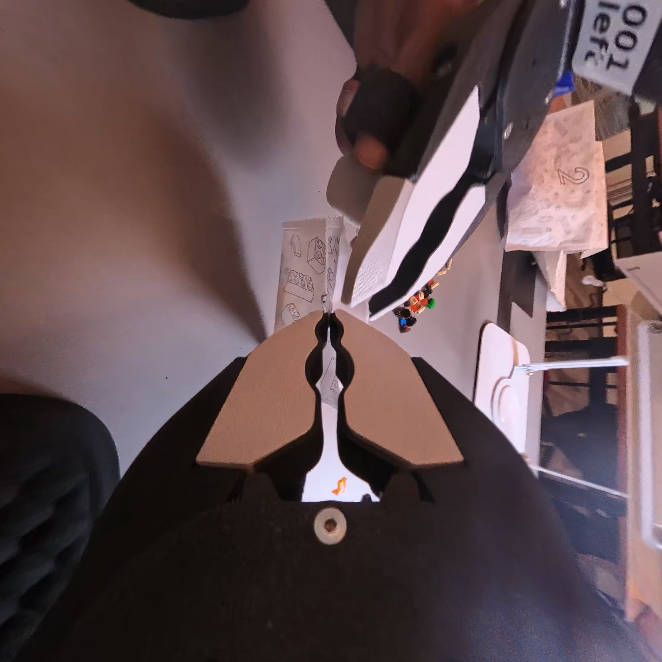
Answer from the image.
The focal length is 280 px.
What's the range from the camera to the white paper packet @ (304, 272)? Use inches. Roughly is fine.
6 inches
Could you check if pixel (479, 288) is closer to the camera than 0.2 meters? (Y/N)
N
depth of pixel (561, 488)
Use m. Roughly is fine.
1.11 meters
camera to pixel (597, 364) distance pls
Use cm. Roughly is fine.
35 centimeters
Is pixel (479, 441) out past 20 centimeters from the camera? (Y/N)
N
